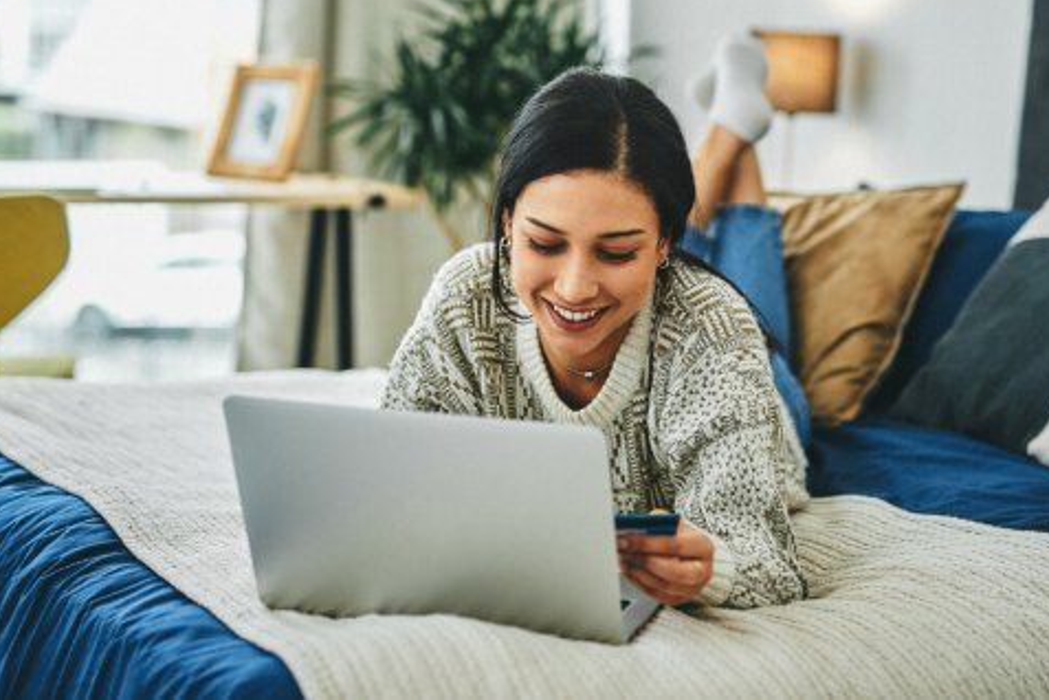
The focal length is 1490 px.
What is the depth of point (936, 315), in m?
2.58
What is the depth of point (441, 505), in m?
1.27
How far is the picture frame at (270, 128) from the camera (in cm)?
393.4
